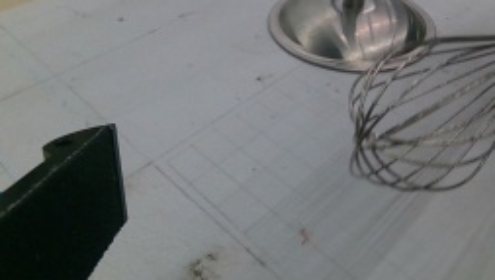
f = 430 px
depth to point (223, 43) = 0.36 m
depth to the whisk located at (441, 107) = 0.29 m
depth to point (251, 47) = 0.35 m
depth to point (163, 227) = 0.24 m
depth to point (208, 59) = 0.34 m
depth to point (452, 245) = 0.22 m
